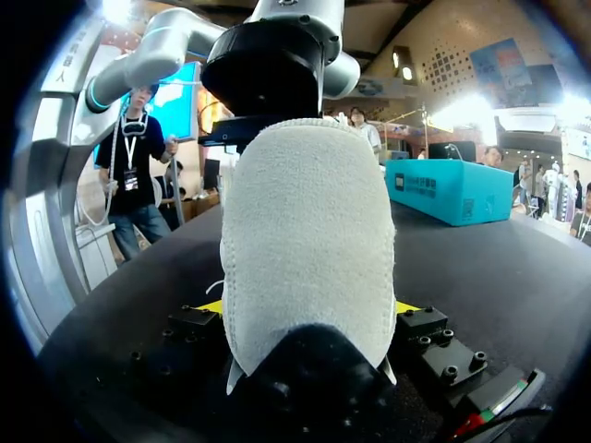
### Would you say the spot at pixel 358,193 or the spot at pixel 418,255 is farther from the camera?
The spot at pixel 418,255

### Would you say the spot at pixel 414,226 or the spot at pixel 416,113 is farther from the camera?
The spot at pixel 416,113

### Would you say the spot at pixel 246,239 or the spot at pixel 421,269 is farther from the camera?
The spot at pixel 421,269

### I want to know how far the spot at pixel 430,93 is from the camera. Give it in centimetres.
405.5 cm

